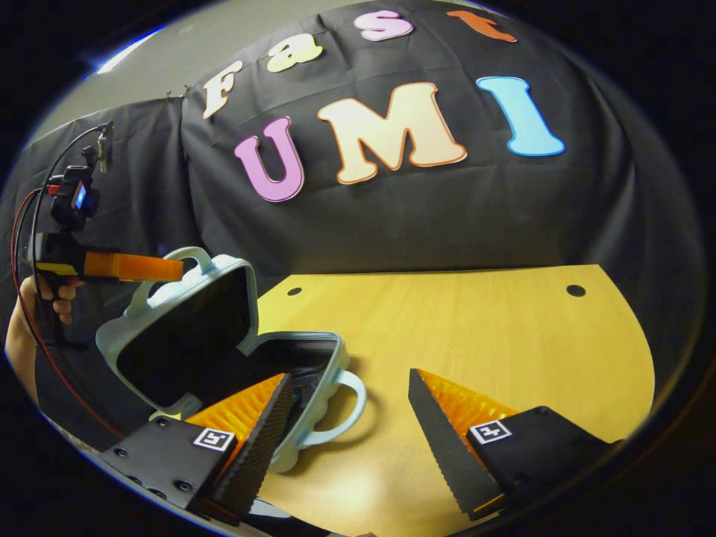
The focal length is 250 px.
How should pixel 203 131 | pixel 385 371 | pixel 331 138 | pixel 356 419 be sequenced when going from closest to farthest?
pixel 356 419, pixel 385 371, pixel 331 138, pixel 203 131

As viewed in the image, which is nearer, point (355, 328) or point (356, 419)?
point (356, 419)

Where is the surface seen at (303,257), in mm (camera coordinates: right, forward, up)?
(-196, 842, 44)

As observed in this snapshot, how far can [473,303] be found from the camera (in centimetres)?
52.6

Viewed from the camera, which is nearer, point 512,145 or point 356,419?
point 356,419

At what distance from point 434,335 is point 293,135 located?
0.756m

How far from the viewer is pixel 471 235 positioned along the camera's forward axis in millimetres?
622

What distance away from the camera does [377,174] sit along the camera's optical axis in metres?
0.627

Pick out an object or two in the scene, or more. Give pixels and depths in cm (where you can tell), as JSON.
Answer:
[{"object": "suitcase", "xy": [183, 298]}, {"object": "table", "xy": [481, 335], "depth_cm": 42.6}]

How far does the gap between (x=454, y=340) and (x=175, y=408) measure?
0.535 metres

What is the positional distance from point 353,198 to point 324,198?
0.094 metres

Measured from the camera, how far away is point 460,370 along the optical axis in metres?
0.364

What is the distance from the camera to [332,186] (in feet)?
2.236

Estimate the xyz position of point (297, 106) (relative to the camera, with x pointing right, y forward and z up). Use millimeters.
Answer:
(-183, 585, 594)

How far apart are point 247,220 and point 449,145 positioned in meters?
0.756

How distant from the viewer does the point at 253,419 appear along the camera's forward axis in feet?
0.269

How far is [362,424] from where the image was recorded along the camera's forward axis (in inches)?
12.06

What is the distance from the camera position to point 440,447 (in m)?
0.073
